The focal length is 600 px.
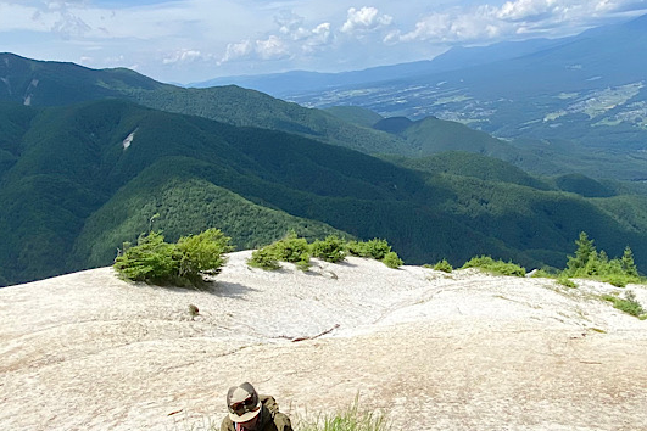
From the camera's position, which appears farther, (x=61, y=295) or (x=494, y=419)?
(x=61, y=295)

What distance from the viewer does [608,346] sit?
13664 mm

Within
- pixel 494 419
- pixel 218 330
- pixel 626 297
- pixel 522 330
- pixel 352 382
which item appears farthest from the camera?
pixel 626 297

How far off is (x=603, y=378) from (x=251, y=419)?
8241mm

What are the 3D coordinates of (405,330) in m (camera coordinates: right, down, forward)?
(2.31, 3.24, 16.50)

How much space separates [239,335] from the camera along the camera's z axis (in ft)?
60.0

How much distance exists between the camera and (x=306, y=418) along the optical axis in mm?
9855

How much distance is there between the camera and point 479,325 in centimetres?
1621

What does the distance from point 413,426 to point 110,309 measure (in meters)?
12.2

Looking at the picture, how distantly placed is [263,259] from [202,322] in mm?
9554

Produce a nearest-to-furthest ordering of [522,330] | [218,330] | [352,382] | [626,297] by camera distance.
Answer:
[352,382] < [522,330] < [218,330] < [626,297]

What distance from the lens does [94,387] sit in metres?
12.2

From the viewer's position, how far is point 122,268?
22.4 m

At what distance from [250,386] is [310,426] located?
8.72 feet

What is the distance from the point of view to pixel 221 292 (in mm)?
23486

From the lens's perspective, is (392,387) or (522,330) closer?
(392,387)

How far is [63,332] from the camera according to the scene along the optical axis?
15644mm

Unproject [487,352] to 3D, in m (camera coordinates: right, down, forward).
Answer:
(3.67, 3.06, 13.01)

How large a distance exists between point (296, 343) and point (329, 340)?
937 mm

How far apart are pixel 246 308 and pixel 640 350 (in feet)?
43.2

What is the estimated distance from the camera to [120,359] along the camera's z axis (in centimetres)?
1394

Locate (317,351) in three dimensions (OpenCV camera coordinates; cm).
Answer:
(-11, 322, 1405)
